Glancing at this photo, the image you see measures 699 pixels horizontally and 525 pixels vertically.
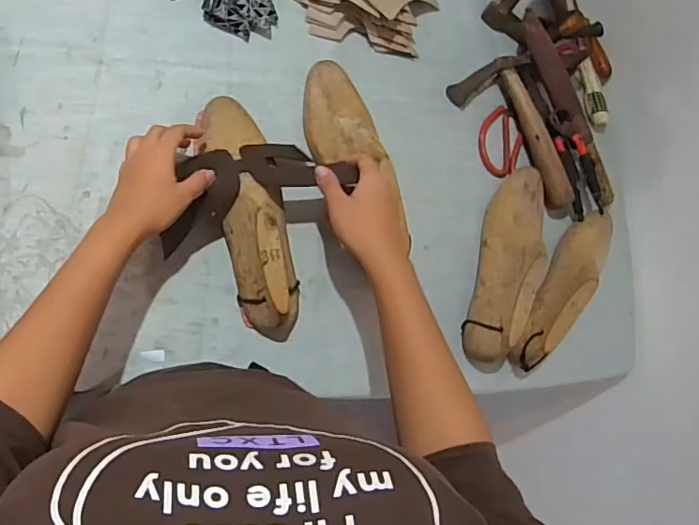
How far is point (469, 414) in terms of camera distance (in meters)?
0.443

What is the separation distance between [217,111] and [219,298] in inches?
7.65

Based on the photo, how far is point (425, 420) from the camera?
43.5 cm

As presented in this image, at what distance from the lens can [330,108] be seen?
2.026ft

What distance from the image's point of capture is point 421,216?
2.200 ft

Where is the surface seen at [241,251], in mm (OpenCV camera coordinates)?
(-103, -10, 547)

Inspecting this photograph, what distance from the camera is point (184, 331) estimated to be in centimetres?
56.1

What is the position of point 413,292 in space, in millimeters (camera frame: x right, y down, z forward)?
(55, 25, 489)

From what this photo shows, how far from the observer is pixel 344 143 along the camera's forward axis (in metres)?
0.606

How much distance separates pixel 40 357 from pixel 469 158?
545 mm

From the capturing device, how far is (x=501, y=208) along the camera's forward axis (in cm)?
68.9

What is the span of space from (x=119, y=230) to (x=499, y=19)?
1.986ft

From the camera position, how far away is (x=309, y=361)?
587 millimetres

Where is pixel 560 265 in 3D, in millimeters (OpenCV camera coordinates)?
(266, 7, 690)

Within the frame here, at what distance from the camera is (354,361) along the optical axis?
608 mm

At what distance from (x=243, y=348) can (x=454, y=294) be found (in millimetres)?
254
